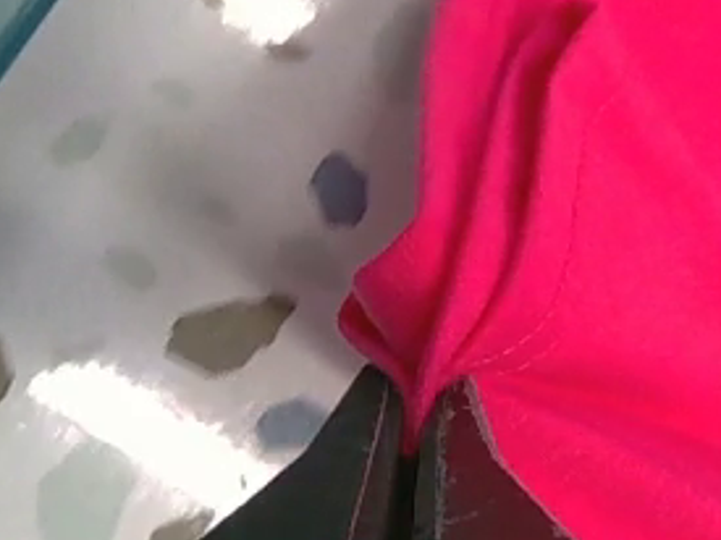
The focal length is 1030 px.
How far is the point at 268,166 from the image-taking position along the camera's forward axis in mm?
206

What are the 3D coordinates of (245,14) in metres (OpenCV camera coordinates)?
(-0.022, -0.049, 0.198)

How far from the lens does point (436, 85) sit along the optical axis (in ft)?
0.648

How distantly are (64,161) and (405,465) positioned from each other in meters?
0.113

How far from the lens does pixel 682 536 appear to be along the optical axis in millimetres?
226

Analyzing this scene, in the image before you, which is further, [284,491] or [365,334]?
[365,334]

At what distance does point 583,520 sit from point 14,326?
122 millimetres

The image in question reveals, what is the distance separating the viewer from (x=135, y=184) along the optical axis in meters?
0.200

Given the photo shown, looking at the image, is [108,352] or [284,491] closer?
[284,491]

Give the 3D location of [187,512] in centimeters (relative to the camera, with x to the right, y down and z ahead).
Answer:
(-3.5, 5.0, 21.9)

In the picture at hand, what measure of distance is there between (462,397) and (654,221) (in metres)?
0.106

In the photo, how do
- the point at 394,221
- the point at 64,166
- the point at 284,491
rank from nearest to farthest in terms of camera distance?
the point at 284,491, the point at 64,166, the point at 394,221

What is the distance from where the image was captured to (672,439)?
22.6 cm

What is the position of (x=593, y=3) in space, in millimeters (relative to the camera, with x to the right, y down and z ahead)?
(49, -56, 210)

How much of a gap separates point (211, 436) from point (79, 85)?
0.247 ft

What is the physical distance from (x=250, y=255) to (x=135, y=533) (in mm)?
62

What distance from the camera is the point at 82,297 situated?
202mm

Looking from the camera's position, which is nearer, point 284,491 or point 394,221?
point 284,491

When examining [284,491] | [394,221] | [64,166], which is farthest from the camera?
[394,221]

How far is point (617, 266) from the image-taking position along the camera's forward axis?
0.697 feet

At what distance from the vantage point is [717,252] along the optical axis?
0.735ft

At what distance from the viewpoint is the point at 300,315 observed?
0.216 meters

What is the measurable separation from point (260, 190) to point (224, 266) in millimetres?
17
